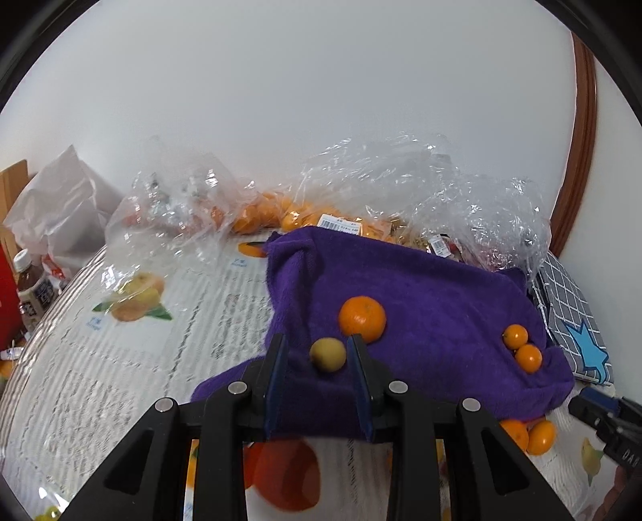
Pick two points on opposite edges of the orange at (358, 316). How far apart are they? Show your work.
Physical size ≈ 3.9 cm
Opposite edges: (340, 310), (384, 326)
Size in the image = √((384 - 340)² + (326 - 310)²) = 47 px
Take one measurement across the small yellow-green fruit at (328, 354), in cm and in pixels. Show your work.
Physical size ≈ 2.5 cm
Opposite edges: (328, 337), (328, 372)
Size in the image = 372 - 337 = 35 px
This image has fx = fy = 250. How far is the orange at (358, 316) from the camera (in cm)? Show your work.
Depth = focal length · physical size / size in the image = 250 · 3.9 / 47 = 20.7 cm
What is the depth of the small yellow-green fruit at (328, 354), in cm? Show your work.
Depth = focal length · physical size / size in the image = 250 · 2.5 / 35 = 17.9 cm
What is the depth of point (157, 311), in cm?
18.4
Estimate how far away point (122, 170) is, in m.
0.35
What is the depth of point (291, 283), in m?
0.20
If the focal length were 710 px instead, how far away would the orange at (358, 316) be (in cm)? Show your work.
Depth = focal length · physical size / size in the image = 710 · 3.9 / 47 = 58.9 cm
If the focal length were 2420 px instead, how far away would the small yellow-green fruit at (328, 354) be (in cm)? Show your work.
Depth = focal length · physical size / size in the image = 2420 · 2.5 / 35 = 172.9 cm
